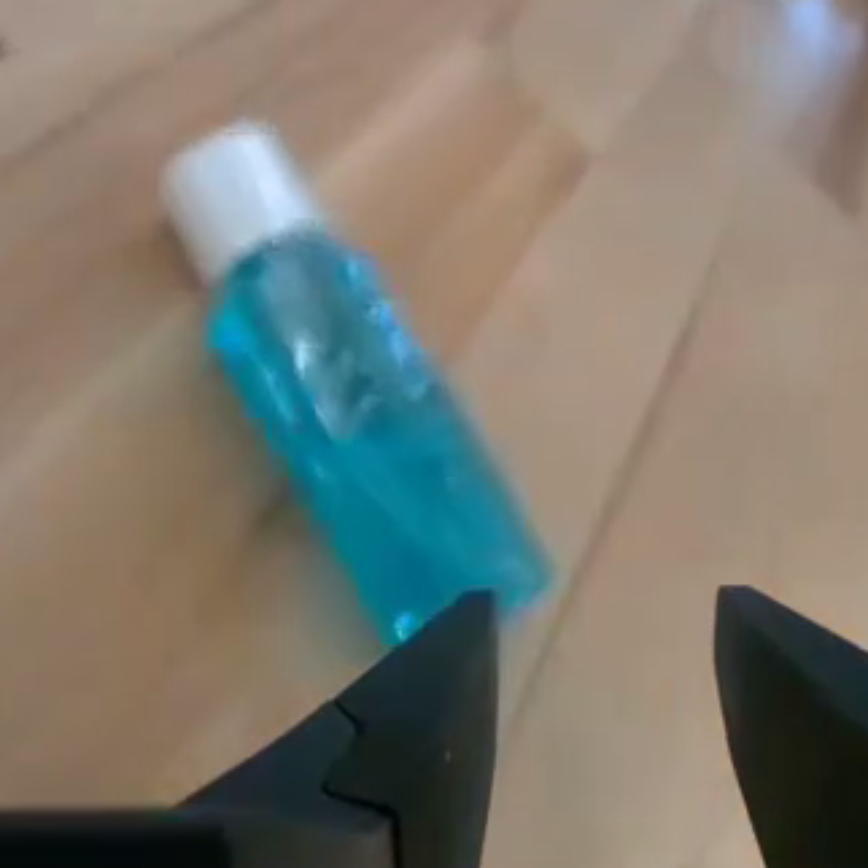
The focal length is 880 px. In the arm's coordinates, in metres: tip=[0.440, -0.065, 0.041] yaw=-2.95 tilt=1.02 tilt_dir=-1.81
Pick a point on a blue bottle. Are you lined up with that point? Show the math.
Blue bottle: pixel (324, 362)
Where the gripper would land if it went straight down: (428, 693)
Offset right in the picture ≈ -0.033 m
Offset up in the picture ≈ 0.041 m
Picture right, in the arm's axes = (cos(yaw), sin(yaw)) = (cos(-2.95), sin(-2.95)) = (-0.982, -0.190)
Picture up, in the arm's axes = (-sin(yaw), cos(yaw)) = (0.190, -0.982)
Move = offset right * picture right + offset up * picture up = -0.033 * (-0.982, -0.190) + 0.041 * (0.190, -0.982) = (0.040, -0.034) m
Target = tip + move = (0.440, -0.065) + (0.040, -0.034) = (0.480, -0.099) m
Length of the move = sqrt(0.040^2 + (-0.034)^2) = 0.052 m
Lined up (within 0.02 m)? 0.052 >= 0.02, so no
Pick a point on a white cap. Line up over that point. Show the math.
White cap: pixel (241, 200)
Where the gripper would land if it went straight down: (428, 693)
Offset right in the picture ≈ -0.051 m
Offset up in the picture ≈ 0.065 m
Picture right, in the arm's axes = (cos(yaw), sin(yaw)) = (cos(-2.95), sin(-2.95)) = (-0.982, -0.190)
Picture up, in the arm's axes = (-sin(yaw), cos(yaw)) = (0.190, -0.982)
Move = offset right * picture right + offset up * picture up = -0.051 * (-0.982, -0.190) + 0.065 * (0.190, -0.982) = (0.062, -0.054) m
Target = tip + move = (0.440, -0.065) + (0.062, -0.054) = (0.502, -0.119) m
Length of the move = sqrt(0.062^2 + (-0.054)^2) = 0.082 m
Lined up already (within 0.02 m)? 0.082 >= 0.02, so no
